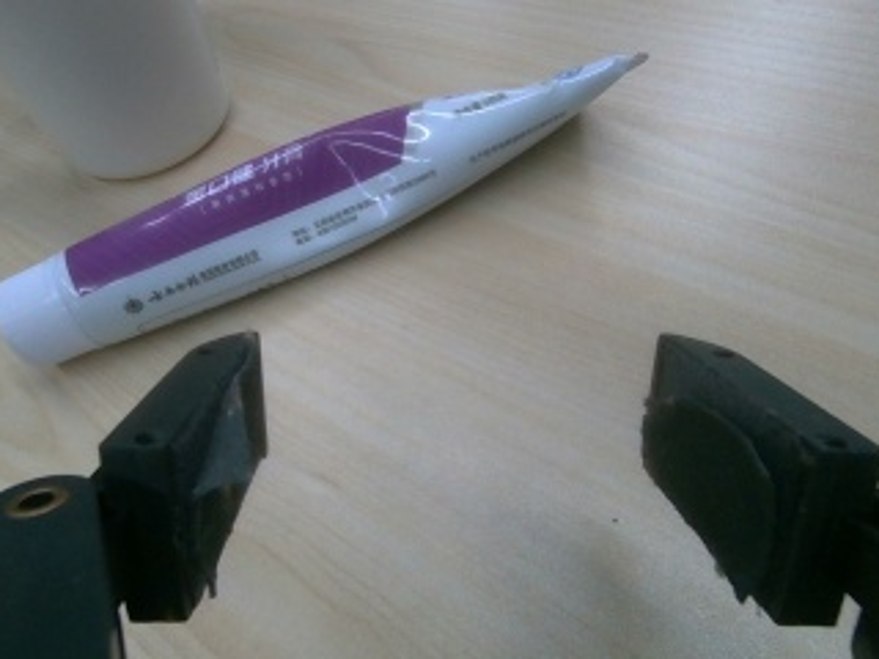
Question: In a horizontally flipped copy of this image, which side of the white cup would the tube be on, left or right?
Answer: left

Question: To move the white cup toward the middle of the image, do I slide it left or right?
Answer: right

